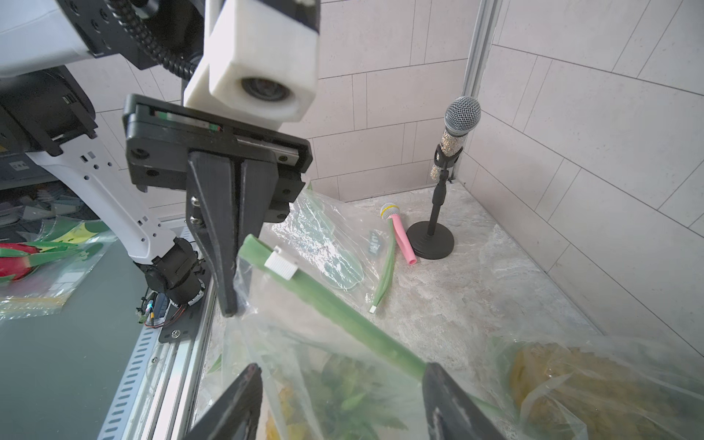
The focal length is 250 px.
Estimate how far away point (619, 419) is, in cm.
26.9
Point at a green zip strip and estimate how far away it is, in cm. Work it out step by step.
Position in the image: (387, 277)
Opposite edges: (380, 301), (393, 229)
Size in the image = sqrt((393 - 380)^2 + (301 - 229)^2) = 73 px
Actual size ≈ 17.6 cm
Depth = focal length * actual size / size in the image = 250 * 17.6 / 73 = 60.3 cm
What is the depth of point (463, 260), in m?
0.571
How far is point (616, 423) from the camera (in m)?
0.267
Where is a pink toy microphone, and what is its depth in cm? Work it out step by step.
Position in the image: (389, 209)
Opposite edges: (385, 204), (416, 258)
Size in the image = sqrt((416 - 385)^2 + (258 - 204)^2) = 62 px
Actual size ≈ 15.8 cm
Depth = focal length * actual size / size in the image = 250 * 15.8 / 62 = 63.7 cm
